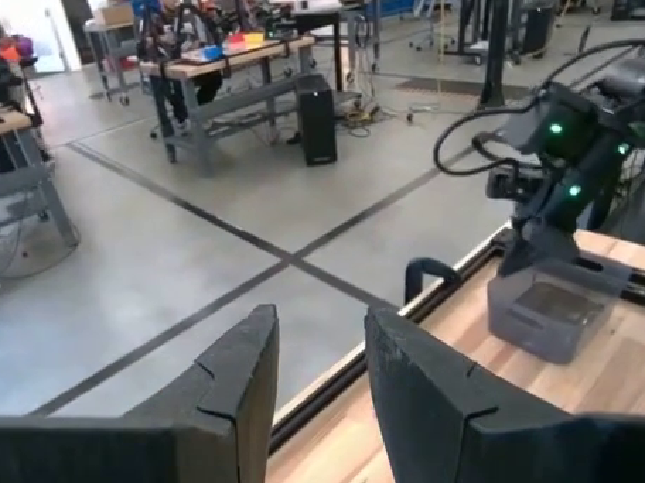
Camera-wise, the spot at (344, 105) or the spot at (173, 221), which is closer? Answer: spot at (173, 221)
Camera-wise, the spot at (382, 317) or the spot at (55, 175), which is closer? Answer: spot at (382, 317)
Camera-wise, the spot at (449, 178) or the spot at (368, 449), which is closer? Answer: spot at (368, 449)
